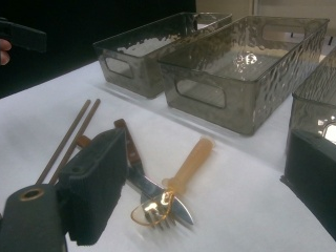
How much further from the camera does pixel (26, 123) appear to be than pixel (204, 154)?
Subtracting the depth of pixel (204, 154) from that of pixel (26, 123) gives 14.5 centimetres.
How much further from the camera does pixel (126, 110) appear to be than pixel (150, 137)?
Subtracting the depth of pixel (150, 137) from that of pixel (126, 110) gives 6.7 centimetres.
How much further from the camera does pixel (94, 107) appear to be than pixel (27, 182)?
Subtracting the depth of pixel (27, 182) from that of pixel (94, 107) gives 11.9 centimetres.
How much further from the camera does pixel (153, 86) appear to be than the amber plastic spoon at (182, 175)?
Subtracting the depth of the amber plastic spoon at (182, 175) from that of pixel (153, 86) gives 15.3 centimetres.
